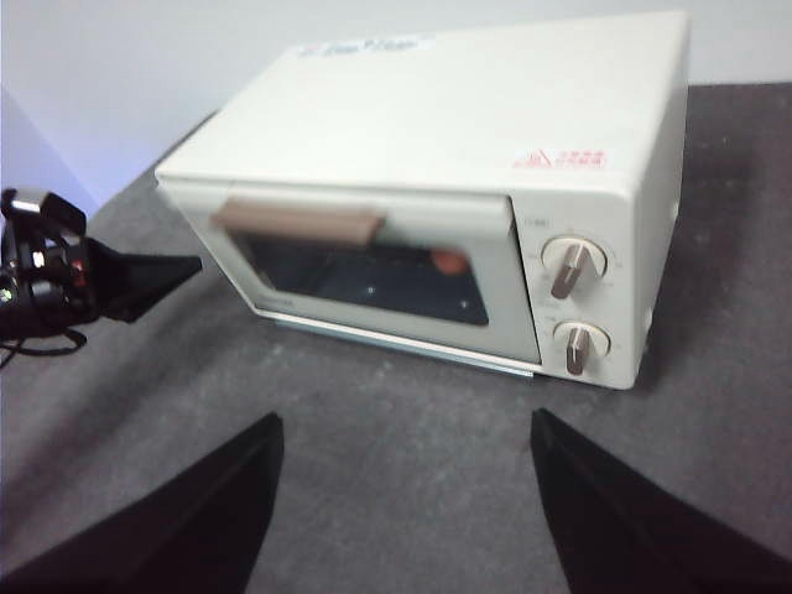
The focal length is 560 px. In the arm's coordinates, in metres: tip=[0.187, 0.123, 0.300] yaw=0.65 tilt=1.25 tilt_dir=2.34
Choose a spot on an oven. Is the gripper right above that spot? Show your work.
Oven: at (434, 187)
Spot straight below the gripper: below the picture
Gap right in the picture ~ -0.006 m
Gap up in the picture ~ 0.214 m
Picture right, in the arm's axes = (cos(yaw), sin(yaw)) = (cos(0.65), sin(0.65)) = (0.796, 0.605)
Picture up, in the arm's axes = (-sin(yaw), cos(yaw)) = (-0.605, 0.796)
Move = gap right * picture right + gap up * picture up = -0.006 * (0.796, 0.605) + 0.214 * (-0.605, 0.796) = (-0.134, 0.167) m
New position = tip + move = (0.187, 0.123) + (-0.134, 0.167) = (0.053, 0.290) m
Length of the move = sqrt((-0.134)**2 + 0.167**2) = 0.214 m
Lined up (within 0.02 m)? 0.214 >= 0.02, so no
